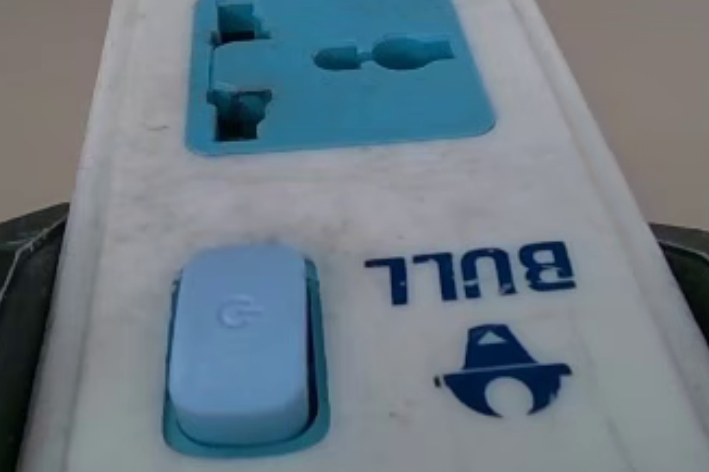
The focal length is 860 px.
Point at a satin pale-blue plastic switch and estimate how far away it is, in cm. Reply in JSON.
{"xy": [238, 351], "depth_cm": 6.5}
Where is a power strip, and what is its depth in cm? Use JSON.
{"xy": [375, 355], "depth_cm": 6.8}
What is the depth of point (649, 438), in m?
0.062
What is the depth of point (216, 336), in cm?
6.6
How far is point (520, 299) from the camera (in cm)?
7.1
